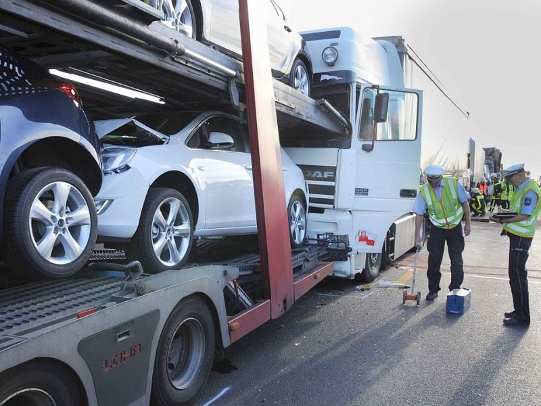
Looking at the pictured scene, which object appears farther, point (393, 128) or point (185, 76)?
point (393, 128)

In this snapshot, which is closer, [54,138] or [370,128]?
[54,138]

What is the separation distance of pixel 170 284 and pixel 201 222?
143 centimetres

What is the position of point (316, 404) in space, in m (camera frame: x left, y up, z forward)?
(-0.32, -1.42, 3.59)

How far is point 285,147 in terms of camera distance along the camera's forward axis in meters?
7.65

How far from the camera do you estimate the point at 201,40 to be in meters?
4.21

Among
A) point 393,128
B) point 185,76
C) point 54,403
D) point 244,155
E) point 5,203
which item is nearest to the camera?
point 54,403

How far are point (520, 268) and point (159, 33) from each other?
4.39m

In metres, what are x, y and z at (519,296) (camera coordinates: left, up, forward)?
(-2.64, -0.99, 5.41)

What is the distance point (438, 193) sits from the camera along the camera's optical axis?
650 cm

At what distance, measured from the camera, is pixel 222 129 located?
5332 millimetres

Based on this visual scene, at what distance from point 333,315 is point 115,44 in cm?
392

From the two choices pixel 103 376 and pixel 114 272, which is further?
pixel 114 272

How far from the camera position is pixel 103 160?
3865 millimetres

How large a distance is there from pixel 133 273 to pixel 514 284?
4.17m

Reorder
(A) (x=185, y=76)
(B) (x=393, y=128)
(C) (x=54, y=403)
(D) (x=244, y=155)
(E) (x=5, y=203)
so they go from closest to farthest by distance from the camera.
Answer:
1. (C) (x=54, y=403)
2. (E) (x=5, y=203)
3. (A) (x=185, y=76)
4. (D) (x=244, y=155)
5. (B) (x=393, y=128)

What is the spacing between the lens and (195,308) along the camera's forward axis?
351 cm

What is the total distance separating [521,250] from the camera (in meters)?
5.48

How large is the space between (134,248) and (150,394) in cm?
116

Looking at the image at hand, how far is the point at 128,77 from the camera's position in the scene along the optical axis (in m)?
4.01

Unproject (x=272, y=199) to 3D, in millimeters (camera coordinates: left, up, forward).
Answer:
(-15, 33, 4555)

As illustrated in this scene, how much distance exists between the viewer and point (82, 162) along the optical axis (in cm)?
354

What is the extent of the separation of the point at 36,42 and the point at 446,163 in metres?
10.8
